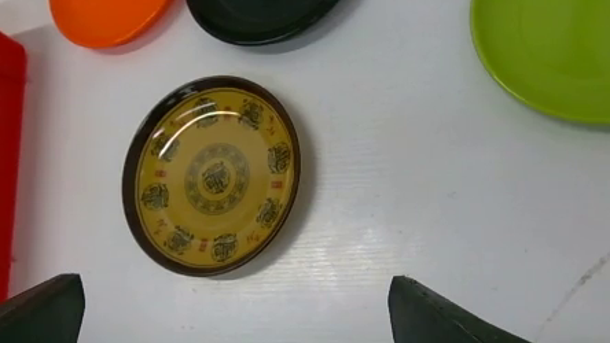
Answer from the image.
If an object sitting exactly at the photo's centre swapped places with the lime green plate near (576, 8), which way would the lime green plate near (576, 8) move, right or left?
left
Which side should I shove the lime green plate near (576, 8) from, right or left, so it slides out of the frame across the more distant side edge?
right
